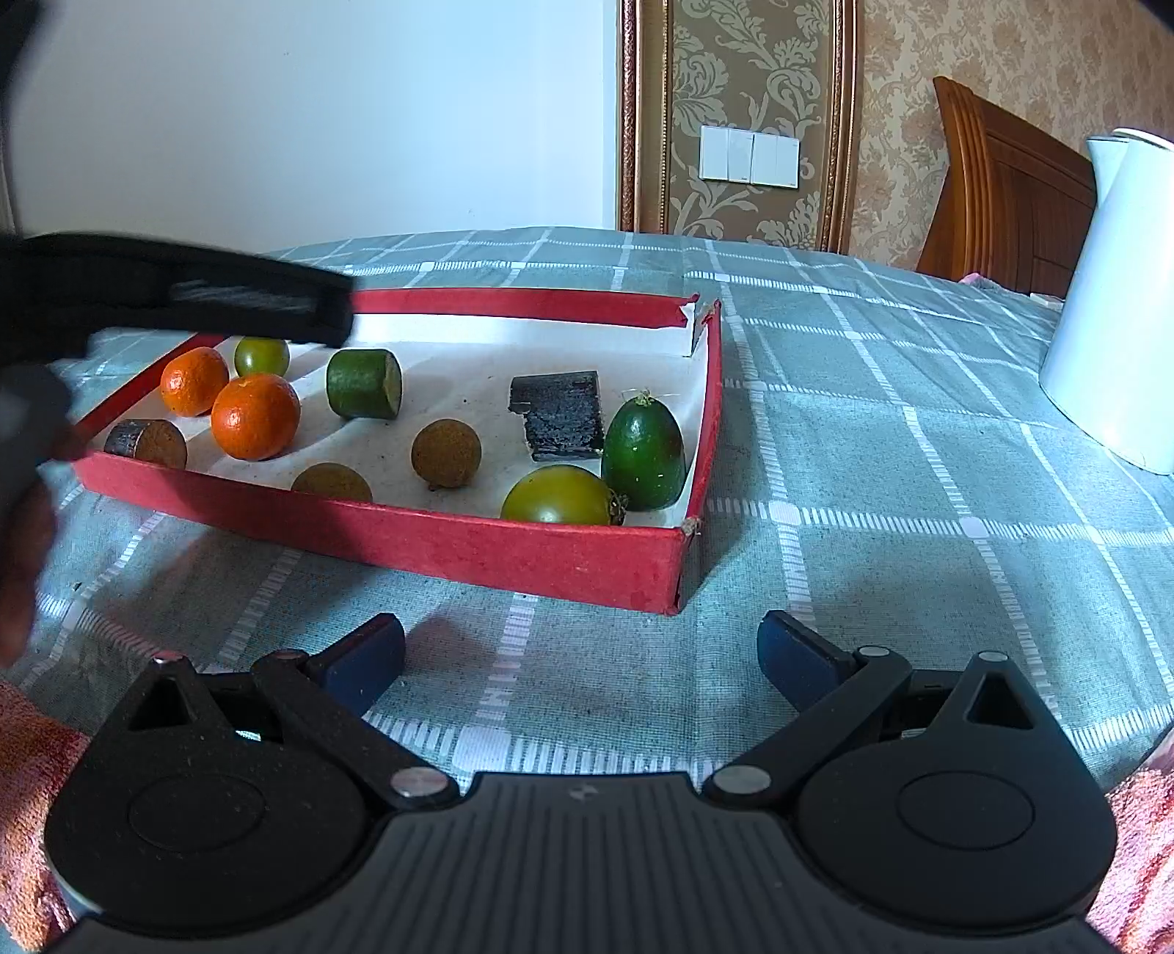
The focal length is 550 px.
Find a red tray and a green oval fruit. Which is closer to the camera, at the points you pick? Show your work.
Red tray: at (629, 568), depth ≈ 15.1 cm
Green oval fruit: at (646, 465), depth ≈ 18.7 cm
Depths: 15.1 < 18.7
Closer to the camera: red tray
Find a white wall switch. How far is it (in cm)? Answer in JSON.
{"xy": [715, 137], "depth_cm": 71.2}
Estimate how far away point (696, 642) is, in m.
0.156
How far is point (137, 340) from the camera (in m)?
0.401
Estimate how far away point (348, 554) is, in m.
0.175
